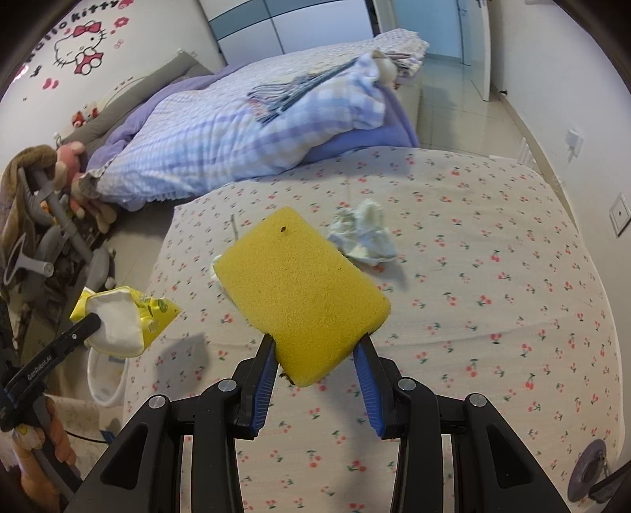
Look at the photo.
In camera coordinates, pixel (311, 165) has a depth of 395mm.
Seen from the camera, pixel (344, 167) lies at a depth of 366mm.
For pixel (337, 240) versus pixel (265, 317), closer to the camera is pixel (265, 317).
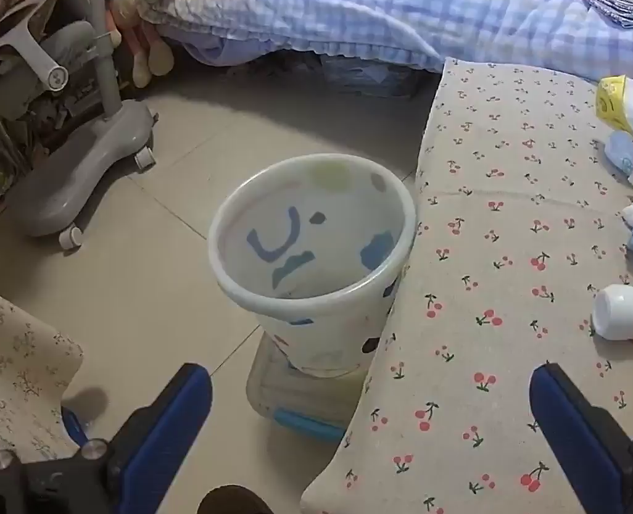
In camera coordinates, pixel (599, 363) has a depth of 187mm.
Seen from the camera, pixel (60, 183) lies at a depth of 895mm.
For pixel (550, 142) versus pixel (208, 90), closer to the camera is pixel (550, 142).
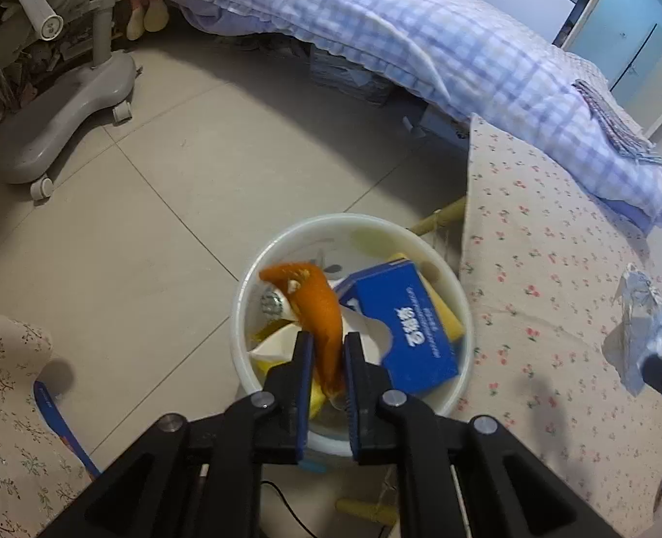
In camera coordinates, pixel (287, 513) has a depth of 366mm.
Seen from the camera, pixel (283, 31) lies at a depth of 582mm.
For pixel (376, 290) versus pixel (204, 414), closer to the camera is pixel (376, 290).
